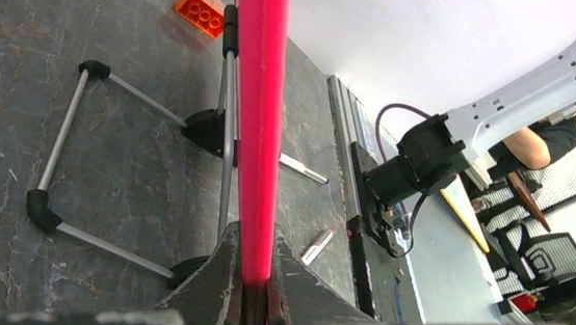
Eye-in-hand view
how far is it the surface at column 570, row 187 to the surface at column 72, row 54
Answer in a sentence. The vector from the surface at column 570, row 187 to the surface at column 72, row 54 has a length of 4733 millimetres.
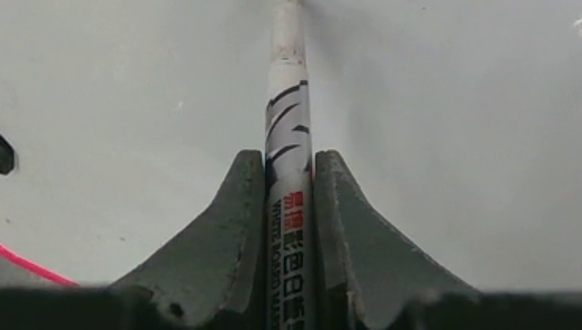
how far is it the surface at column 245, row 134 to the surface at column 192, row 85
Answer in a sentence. The vector from the surface at column 245, row 134 to the surface at column 192, row 85 has a length of 23 millimetres.
